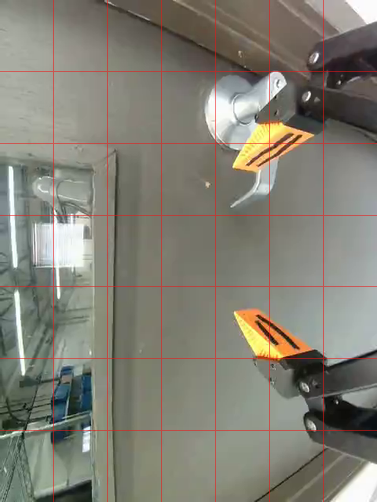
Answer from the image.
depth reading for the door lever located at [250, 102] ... 9 inches
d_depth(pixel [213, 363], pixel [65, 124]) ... 5 inches
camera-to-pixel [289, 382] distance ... 4 inches
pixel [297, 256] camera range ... 13 inches
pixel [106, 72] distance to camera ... 7 inches
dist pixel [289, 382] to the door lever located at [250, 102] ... 11 inches
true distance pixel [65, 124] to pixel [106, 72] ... 3 inches
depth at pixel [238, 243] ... 11 inches
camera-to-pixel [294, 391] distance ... 4 inches
